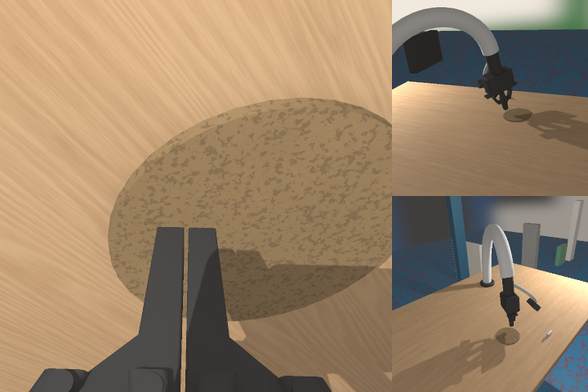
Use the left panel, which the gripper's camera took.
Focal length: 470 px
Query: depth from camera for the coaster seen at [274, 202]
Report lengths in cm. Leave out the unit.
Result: 13.6
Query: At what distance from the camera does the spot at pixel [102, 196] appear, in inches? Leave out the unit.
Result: 5.1
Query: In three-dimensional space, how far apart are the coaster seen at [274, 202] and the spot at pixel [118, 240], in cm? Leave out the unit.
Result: 4.6
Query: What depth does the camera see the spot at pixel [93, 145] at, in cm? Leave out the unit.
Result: 11.7
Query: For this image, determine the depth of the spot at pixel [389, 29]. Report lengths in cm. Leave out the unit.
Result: 10.8
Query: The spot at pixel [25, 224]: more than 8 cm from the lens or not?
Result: yes
